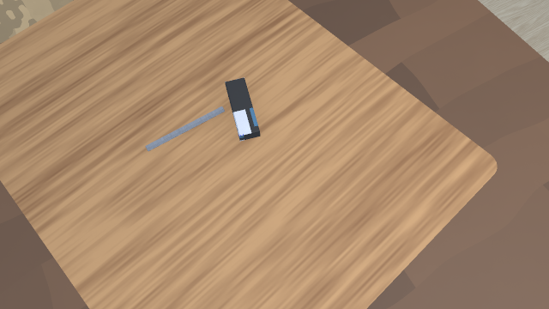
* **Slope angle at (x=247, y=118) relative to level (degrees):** 0
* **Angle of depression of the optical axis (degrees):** 63
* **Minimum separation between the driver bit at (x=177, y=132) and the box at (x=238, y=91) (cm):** 0.6
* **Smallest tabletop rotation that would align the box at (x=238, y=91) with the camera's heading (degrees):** 12
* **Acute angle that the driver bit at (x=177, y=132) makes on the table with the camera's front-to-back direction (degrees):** 61
